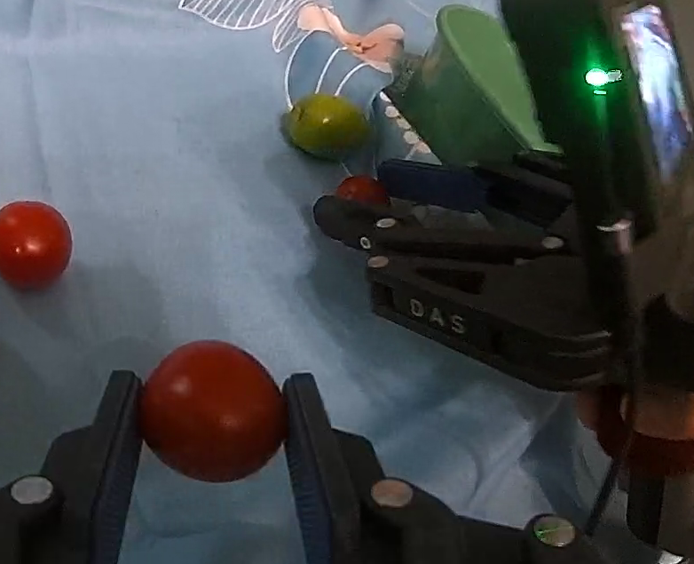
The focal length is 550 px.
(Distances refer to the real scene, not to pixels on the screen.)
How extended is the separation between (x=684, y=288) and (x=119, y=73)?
247 millimetres

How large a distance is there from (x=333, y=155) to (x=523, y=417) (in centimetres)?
15.7

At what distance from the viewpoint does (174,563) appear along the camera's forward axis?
0.13 metres

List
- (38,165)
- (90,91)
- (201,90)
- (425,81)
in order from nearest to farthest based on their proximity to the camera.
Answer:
(38,165) < (90,91) < (201,90) < (425,81)

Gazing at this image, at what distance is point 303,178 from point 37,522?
0.22m

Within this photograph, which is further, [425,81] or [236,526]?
[425,81]

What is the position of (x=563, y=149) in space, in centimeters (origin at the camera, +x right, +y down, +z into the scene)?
(5.4, -3.0, 12.1)

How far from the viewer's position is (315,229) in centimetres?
24.6

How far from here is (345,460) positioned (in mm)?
91

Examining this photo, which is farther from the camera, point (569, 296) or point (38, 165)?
point (38, 165)

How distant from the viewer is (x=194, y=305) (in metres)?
0.19

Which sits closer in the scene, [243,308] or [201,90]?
[243,308]

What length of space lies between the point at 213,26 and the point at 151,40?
0.04 m

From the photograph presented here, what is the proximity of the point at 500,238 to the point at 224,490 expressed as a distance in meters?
0.12

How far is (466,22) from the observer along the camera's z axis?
1.106 feet

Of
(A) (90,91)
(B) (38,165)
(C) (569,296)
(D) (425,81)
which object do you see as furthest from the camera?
(D) (425,81)

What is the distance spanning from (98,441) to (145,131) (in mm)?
175

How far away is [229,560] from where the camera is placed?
0.14 metres

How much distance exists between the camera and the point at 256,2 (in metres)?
0.30

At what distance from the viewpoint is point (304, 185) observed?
26.0cm

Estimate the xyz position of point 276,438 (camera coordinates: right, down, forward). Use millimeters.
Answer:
(-14, 32, 110)

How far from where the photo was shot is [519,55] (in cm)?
11.8

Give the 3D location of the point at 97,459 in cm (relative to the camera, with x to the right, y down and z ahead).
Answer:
(-4.1, 3.1, 8.1)
